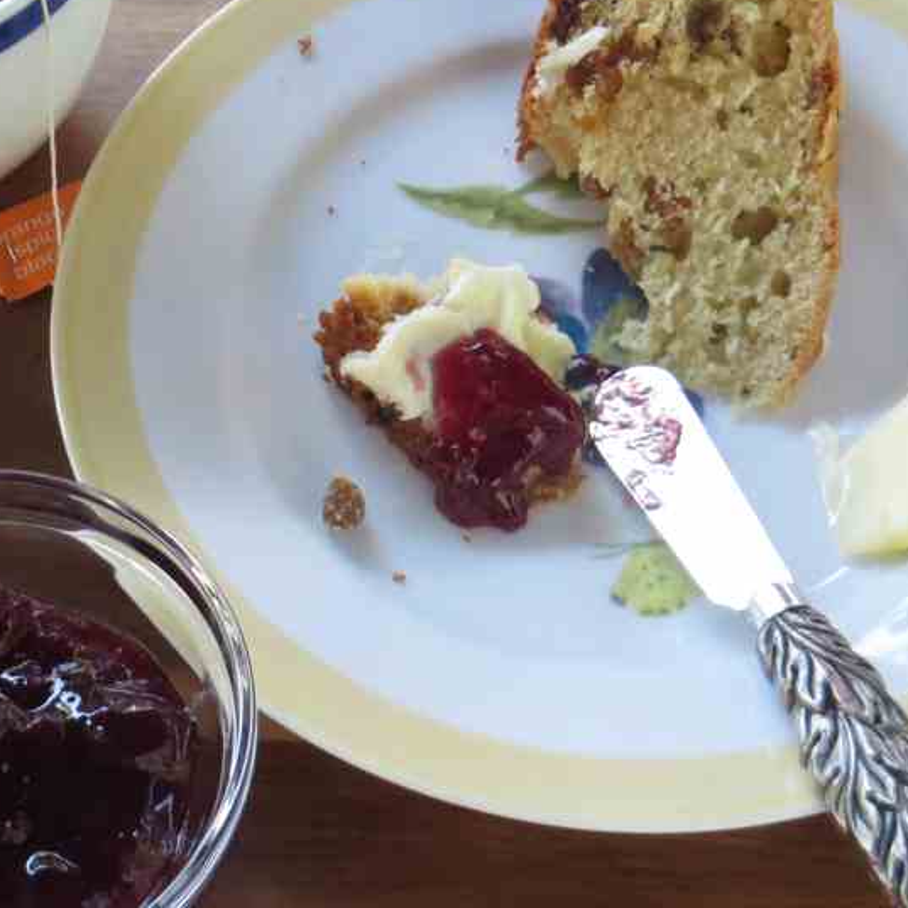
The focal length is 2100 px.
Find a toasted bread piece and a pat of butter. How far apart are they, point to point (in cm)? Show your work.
Toasted bread piece: at (362, 337), depth ≈ 43.8 cm
Pat of butter: at (452, 323), depth ≈ 43.3 cm
Offset across the image ≈ 1.9 cm
Depth offset = 43.8 - 43.3 = 0.5 cm
Distance = sqrt(offset across the image^2 + depth offset^2) = sqrt(1.9^2 + 0.5^2) = 2.0 cm
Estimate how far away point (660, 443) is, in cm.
43.4
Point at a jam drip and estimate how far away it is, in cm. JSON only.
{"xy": [496, 432], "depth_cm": 42.4}
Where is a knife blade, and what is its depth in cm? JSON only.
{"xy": [683, 486], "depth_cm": 42.8}
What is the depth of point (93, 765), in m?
0.336
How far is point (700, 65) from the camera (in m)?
0.460
